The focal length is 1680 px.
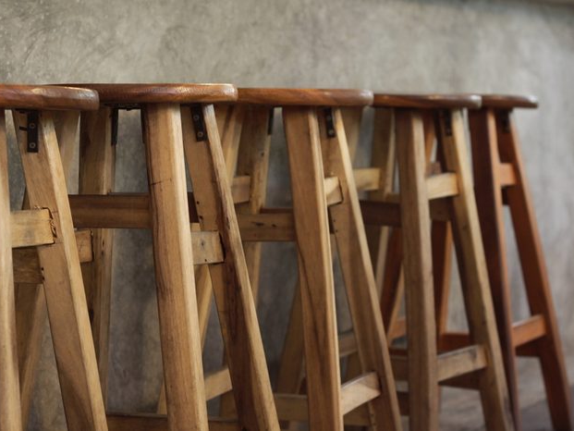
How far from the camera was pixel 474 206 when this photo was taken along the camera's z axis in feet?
12.7

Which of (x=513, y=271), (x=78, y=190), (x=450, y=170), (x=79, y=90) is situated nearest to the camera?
(x=79, y=90)

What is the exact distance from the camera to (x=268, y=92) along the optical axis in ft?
9.90

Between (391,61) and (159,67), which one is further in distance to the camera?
(391,61)

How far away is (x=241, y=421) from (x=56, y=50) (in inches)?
31.3

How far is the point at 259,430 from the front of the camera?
289 centimetres

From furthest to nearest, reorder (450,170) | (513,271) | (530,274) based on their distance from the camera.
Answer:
(513,271) > (530,274) > (450,170)

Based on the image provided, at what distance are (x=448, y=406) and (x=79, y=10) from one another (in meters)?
2.02

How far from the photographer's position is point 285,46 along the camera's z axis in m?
4.03

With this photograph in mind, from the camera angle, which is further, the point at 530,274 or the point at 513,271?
the point at 513,271

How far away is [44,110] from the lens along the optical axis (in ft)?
7.68

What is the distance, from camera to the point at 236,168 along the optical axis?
3.76m

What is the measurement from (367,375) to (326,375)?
0.21 meters

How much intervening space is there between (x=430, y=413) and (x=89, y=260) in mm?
1016

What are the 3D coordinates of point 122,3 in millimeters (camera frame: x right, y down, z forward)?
(-329, -424, 3372)

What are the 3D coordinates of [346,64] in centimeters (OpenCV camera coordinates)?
(15, -39, 436)

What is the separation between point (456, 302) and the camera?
5193 millimetres

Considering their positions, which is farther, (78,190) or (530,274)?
(530,274)

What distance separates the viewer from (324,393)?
125 inches

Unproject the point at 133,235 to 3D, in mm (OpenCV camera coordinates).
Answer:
(-321, 42, 3526)

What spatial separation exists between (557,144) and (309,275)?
2.86 metres

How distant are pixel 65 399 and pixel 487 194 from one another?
77.2 inches

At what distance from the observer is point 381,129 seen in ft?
14.2
